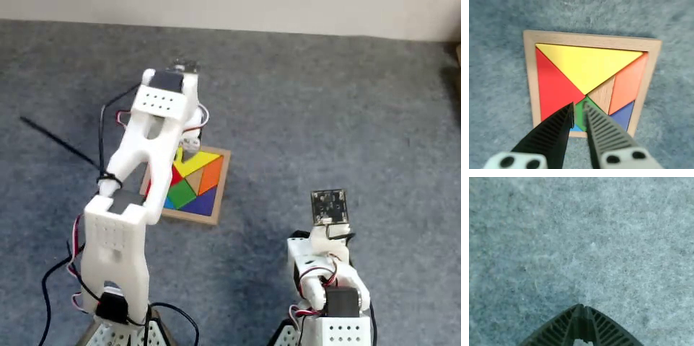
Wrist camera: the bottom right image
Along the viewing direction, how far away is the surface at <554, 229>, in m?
0.16 m
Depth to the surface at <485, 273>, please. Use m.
0.15 m
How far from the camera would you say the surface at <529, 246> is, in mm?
157 mm
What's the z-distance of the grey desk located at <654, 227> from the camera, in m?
0.16 m
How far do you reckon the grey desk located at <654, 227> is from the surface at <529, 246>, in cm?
9 cm
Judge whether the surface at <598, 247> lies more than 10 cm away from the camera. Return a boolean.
True
